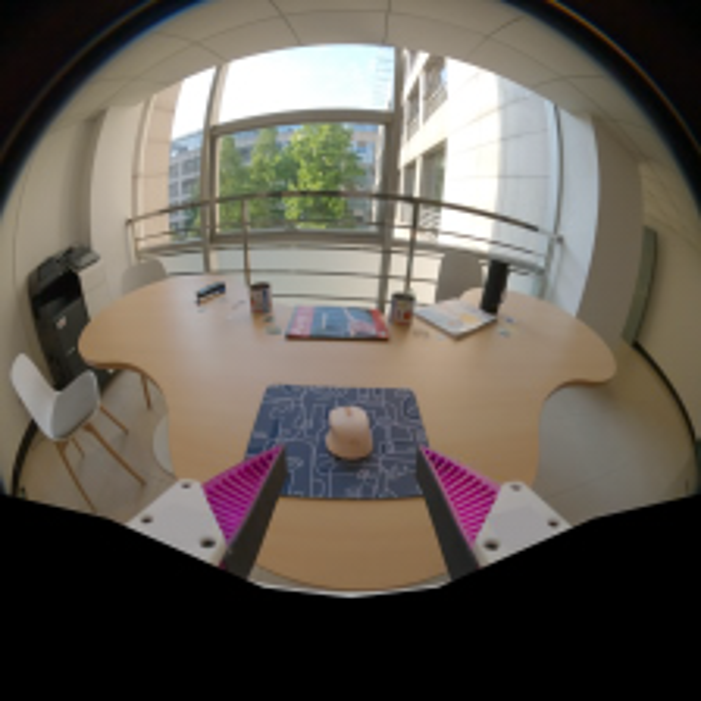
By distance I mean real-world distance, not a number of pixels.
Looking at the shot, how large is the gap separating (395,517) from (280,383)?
35.7 cm

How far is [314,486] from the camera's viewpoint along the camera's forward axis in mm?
361

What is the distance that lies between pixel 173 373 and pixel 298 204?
5.832 feet

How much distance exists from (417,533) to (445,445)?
0.175 meters

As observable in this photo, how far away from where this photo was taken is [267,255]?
2.109m

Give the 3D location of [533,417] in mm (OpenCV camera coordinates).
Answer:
(402, 150, 490)

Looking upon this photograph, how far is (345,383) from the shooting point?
577 mm

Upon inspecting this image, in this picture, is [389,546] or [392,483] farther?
[392,483]

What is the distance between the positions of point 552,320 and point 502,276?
1.273 feet

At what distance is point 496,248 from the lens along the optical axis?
6.698 ft

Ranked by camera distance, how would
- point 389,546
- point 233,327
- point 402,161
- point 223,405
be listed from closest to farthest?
point 389,546, point 223,405, point 233,327, point 402,161

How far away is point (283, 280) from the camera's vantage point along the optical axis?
7.293ft

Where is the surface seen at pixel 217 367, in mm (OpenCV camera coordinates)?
(-315, 43, 593)

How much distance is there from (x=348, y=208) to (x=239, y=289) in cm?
128.6

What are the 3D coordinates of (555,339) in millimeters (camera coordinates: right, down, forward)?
(776, -38, 823)

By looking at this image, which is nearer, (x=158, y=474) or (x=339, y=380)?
(x=339, y=380)

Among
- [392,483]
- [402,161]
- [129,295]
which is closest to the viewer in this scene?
[392,483]

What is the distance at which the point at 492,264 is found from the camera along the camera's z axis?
2.937ft

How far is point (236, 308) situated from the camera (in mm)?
883

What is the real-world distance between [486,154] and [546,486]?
10.781 ft

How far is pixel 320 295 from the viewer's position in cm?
227.2

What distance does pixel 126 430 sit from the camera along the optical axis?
3.943ft

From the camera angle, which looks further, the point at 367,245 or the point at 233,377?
the point at 367,245
